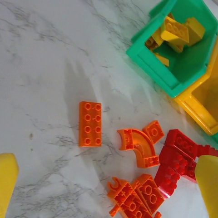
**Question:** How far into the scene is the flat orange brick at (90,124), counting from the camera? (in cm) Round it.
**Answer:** ~25 centimeters

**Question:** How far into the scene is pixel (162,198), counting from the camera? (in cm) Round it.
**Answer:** ~28 centimeters

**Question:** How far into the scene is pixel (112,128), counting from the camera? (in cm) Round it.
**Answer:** ~28 centimeters

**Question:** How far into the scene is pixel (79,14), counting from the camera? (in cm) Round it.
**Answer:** ~28 centimeters

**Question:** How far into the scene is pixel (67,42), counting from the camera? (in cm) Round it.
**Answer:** ~26 centimeters

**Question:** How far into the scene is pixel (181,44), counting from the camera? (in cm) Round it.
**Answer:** ~33 centimeters

